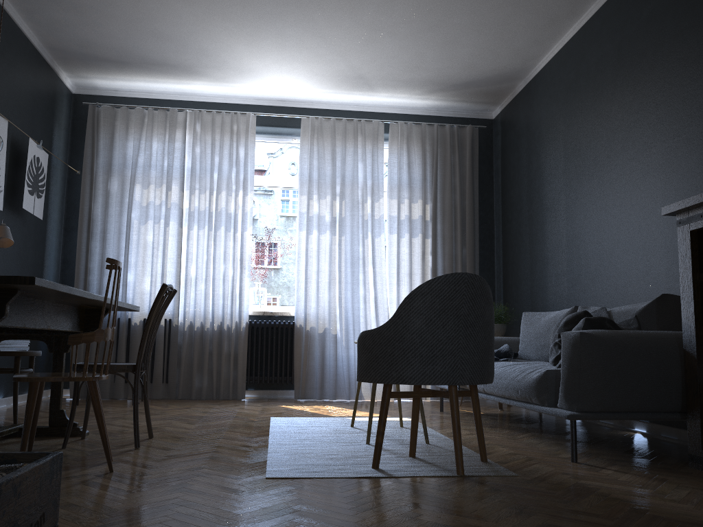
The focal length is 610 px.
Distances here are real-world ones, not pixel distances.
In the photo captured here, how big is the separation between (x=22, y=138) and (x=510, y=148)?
14.3 ft

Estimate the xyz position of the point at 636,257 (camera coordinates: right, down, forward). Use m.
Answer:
(1.79, -0.10, 3.84)

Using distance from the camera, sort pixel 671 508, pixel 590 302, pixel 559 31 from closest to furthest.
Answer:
pixel 671 508 → pixel 590 302 → pixel 559 31

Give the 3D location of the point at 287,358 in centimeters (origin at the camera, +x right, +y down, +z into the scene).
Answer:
(-61, 81, 580)

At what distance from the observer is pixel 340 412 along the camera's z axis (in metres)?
4.73

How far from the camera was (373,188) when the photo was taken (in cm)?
603

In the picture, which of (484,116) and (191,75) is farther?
(484,116)

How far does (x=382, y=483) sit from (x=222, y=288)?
3821mm

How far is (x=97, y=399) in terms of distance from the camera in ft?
7.90

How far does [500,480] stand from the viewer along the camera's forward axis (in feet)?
7.68

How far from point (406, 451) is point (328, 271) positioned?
3134 mm

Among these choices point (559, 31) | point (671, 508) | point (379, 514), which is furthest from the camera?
point (559, 31)

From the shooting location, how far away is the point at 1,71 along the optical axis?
176 inches

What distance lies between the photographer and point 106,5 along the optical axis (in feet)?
14.9

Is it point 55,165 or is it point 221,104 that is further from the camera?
point 221,104

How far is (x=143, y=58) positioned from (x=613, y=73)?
12.6ft

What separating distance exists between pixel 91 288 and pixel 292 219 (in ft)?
6.71

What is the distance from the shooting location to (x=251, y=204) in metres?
5.92

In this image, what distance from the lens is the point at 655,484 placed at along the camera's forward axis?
7.57 feet

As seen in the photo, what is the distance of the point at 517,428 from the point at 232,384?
2791 millimetres

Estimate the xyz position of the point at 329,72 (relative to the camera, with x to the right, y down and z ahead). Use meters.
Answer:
(-0.20, -1.84, 5.58)

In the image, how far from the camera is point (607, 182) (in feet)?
13.8

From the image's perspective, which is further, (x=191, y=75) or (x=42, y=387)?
(x=191, y=75)
